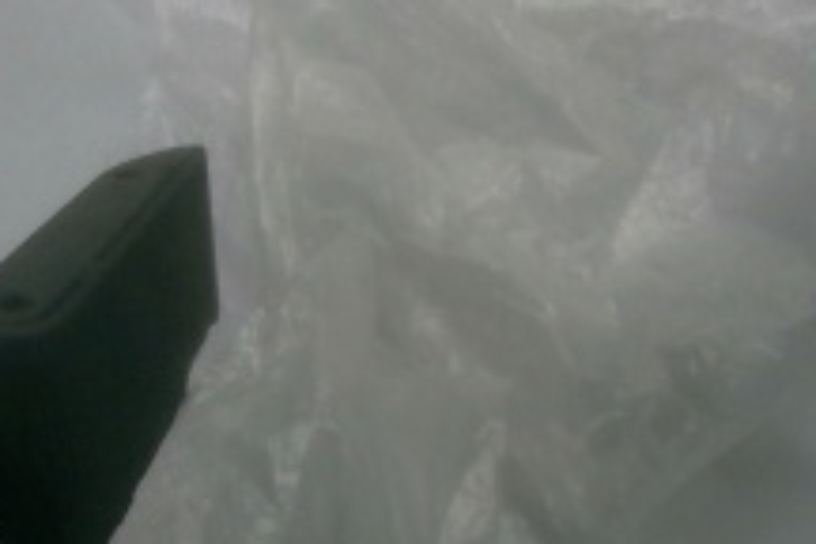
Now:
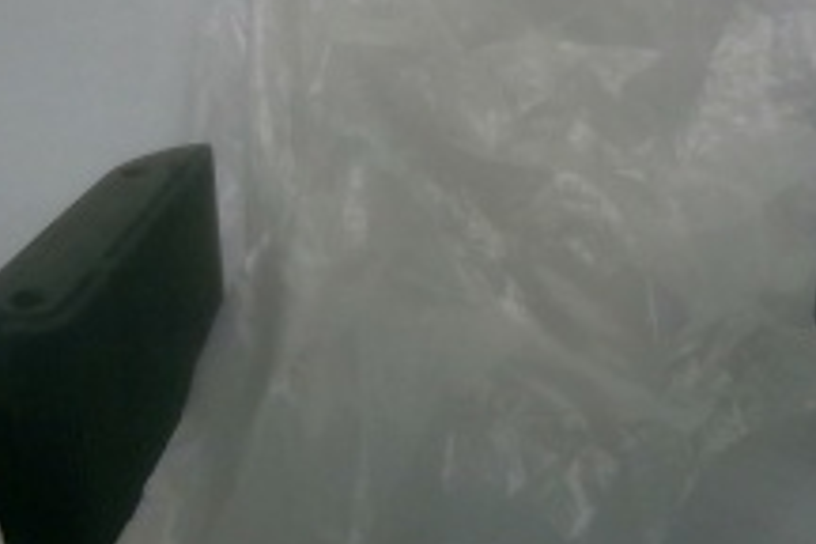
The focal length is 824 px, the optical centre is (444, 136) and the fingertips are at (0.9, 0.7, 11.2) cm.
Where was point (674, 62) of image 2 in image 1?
[612, 164]
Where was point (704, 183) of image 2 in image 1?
[641, 279]
